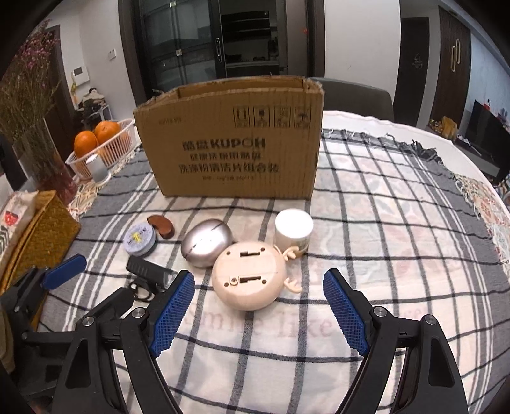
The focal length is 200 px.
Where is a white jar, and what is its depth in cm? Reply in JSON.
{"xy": [293, 231], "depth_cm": 18.9}
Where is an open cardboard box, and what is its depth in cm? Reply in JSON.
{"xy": [232, 140], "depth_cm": 21.0}
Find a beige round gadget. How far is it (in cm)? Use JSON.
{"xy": [248, 278], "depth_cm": 16.6}
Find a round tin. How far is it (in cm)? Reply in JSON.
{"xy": [140, 239], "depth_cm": 22.0}
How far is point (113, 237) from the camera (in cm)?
24.7
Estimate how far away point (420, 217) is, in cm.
23.5
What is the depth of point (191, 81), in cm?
125.8
